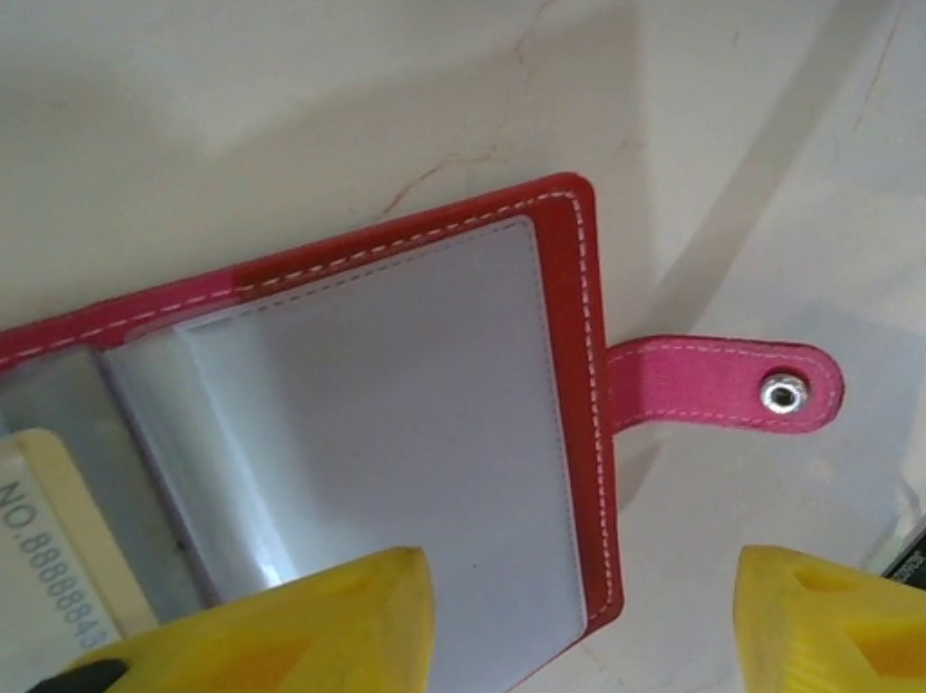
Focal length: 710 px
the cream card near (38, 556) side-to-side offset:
left by 61 millimeters
